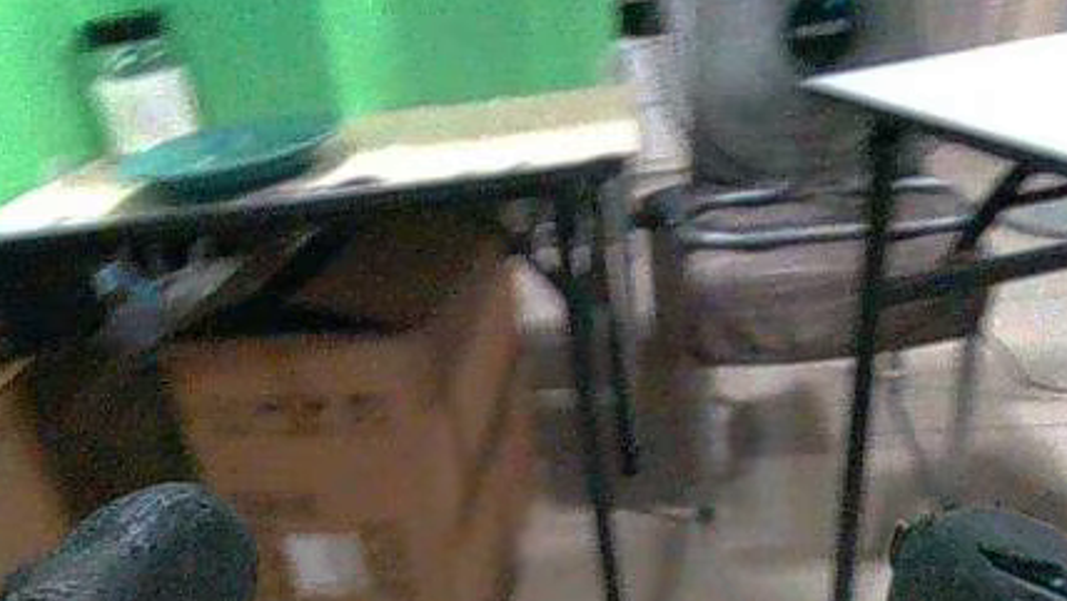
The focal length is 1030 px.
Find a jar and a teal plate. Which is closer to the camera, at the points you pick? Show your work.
Jar: at (140, 91), depth ≈ 113.4 cm
Teal plate: at (230, 168), depth ≈ 91.8 cm
Comparison: 91.8 < 113.4
Answer: teal plate
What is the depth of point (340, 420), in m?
1.156
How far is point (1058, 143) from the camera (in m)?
0.738
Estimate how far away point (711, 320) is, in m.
1.346
